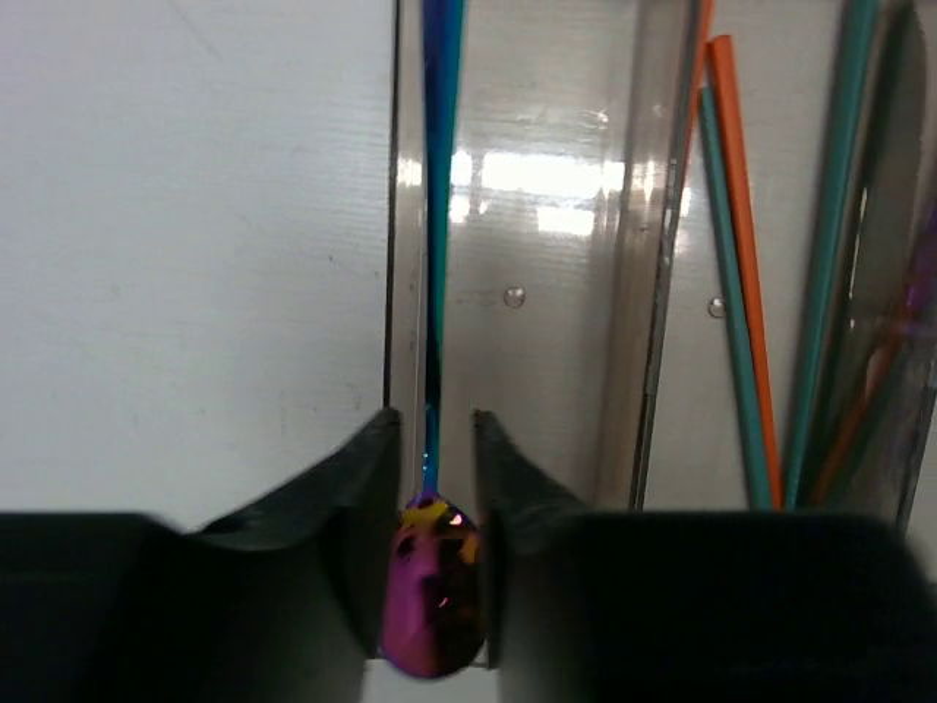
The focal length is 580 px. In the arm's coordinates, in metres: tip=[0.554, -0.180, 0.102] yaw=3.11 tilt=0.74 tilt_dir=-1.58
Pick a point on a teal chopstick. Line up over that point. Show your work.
Teal chopstick: pixel (740, 344)
Going straight down, the gripper lands at: (450, 369)
Error right in the image ~ 0.111 m
Error up in the image ~ 0.011 m
Image right, in the arm's axes = (cos(yaw), sin(yaw)) = (cos(3.11), sin(3.11)) = (-1.000, 0.032)
Image up, in the arm's axes = (-sin(yaw), cos(yaw)) = (-0.032, -1.000)
Move = error right * image right + error up * image up = 0.111 * (-1.000, 0.032) + 0.011 * (-0.032, -1.000) = (-0.111, -0.007) m
Target = tip + move = (0.554, -0.180) + (-0.111, -0.007) = (0.443, -0.187) m
Distance to move = sqrt((-0.111)**2 + (-0.007)**2) = 0.111 m
Already lined up (within 0.02 m)? 0.111 >= 0.02, so no
